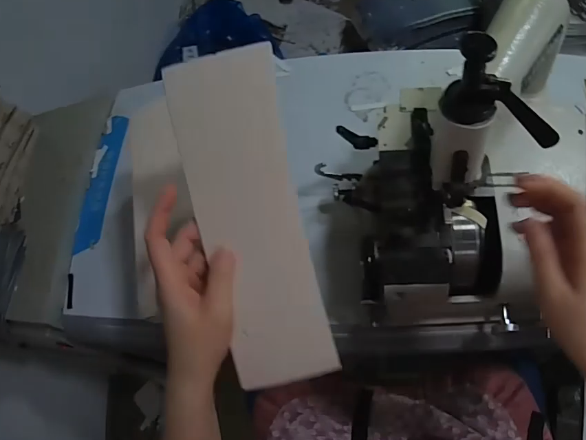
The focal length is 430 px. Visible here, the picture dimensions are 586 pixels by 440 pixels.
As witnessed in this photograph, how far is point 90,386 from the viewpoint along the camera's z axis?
0.944 metres

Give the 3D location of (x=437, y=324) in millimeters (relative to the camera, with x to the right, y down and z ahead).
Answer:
(175, 128, 486)

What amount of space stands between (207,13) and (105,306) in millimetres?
1445

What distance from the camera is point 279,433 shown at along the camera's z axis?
615 mm

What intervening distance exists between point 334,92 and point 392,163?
28.0cm

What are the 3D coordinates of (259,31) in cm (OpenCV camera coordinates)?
(-16.1, -81.8, 172.0)

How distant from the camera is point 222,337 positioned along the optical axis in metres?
0.318

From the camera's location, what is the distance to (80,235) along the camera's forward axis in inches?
27.20

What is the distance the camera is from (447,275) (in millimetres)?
421

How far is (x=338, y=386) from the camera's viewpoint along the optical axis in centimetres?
73.9

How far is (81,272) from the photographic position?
665mm

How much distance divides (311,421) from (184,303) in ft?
1.375

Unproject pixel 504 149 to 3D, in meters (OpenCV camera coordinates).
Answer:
(0.379, -0.134, 0.693)

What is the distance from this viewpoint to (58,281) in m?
0.660

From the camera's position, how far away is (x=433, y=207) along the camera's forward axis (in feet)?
1.369
